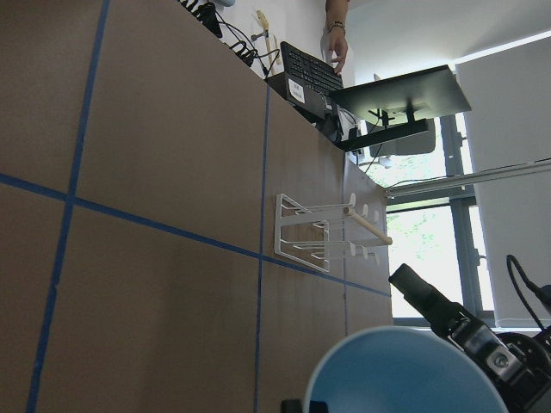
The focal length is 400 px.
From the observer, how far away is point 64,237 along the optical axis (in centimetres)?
46.7

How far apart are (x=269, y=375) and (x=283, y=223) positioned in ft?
0.98

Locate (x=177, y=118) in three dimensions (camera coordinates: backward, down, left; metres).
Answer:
(-0.652, -0.148, 0.160)

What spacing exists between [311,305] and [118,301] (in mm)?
517

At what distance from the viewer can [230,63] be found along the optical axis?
31.45 inches

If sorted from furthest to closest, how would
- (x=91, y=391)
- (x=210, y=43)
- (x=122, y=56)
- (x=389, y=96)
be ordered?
(x=389, y=96)
(x=210, y=43)
(x=122, y=56)
(x=91, y=391)

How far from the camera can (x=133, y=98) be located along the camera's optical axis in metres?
0.58

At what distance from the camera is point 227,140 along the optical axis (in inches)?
29.84

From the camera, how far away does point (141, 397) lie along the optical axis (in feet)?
1.72

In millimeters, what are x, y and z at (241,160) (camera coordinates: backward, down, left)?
(-786, -95, 68)

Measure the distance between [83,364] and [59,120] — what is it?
29.1 cm

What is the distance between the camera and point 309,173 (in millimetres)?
1025

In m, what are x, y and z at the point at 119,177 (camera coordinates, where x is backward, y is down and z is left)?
(-0.543, -0.042, 0.212)

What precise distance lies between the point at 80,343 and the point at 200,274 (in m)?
0.22

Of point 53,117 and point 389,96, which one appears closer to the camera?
point 53,117

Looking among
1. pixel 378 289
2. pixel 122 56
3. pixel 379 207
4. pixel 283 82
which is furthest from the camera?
pixel 379 207

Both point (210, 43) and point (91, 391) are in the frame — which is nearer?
point (91, 391)

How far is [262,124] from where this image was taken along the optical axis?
2.855ft

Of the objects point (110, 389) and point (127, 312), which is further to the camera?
point (127, 312)

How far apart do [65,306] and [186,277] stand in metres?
0.19

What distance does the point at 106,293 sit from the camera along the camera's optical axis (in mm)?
502

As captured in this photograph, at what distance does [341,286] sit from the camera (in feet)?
3.57

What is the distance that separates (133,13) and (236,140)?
0.28 metres
